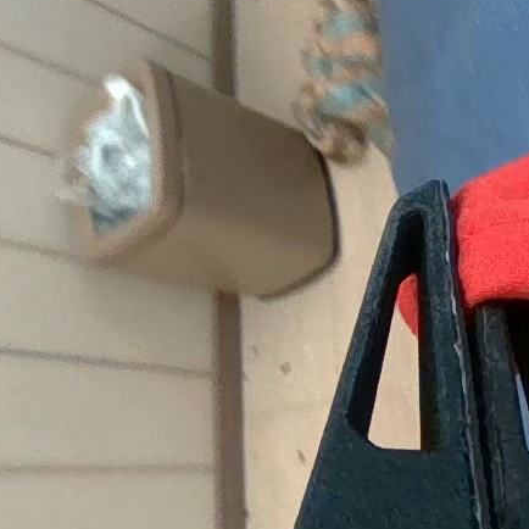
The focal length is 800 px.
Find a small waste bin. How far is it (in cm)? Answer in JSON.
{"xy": [200, 194], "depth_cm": 95.7}
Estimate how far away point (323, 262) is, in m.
1.15
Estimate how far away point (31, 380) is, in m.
0.96
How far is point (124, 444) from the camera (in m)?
1.04
